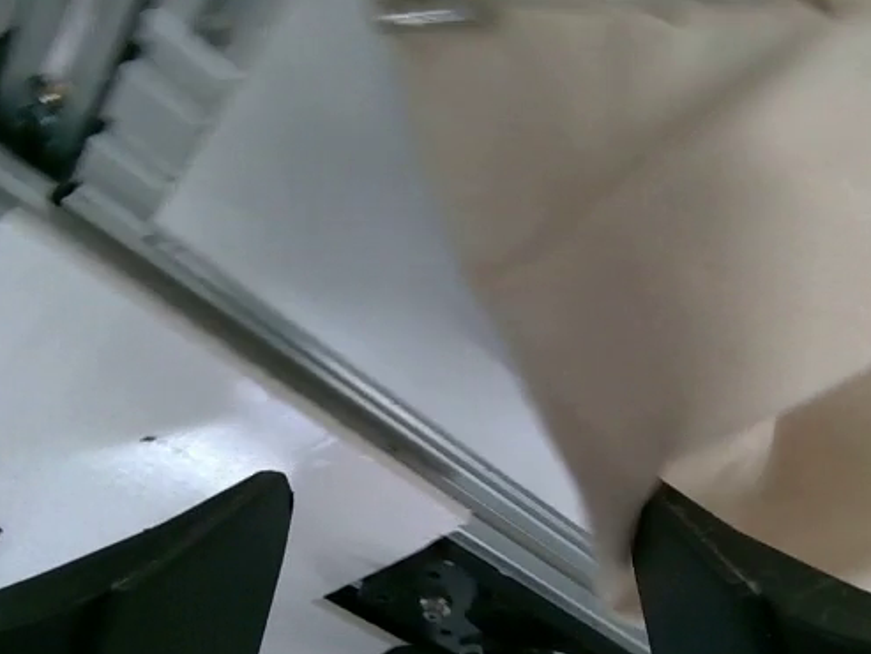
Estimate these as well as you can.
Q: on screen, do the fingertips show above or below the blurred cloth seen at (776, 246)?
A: Below.
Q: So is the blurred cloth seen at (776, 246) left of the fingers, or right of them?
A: Right.
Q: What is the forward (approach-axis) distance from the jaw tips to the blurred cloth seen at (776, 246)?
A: 1.6in.
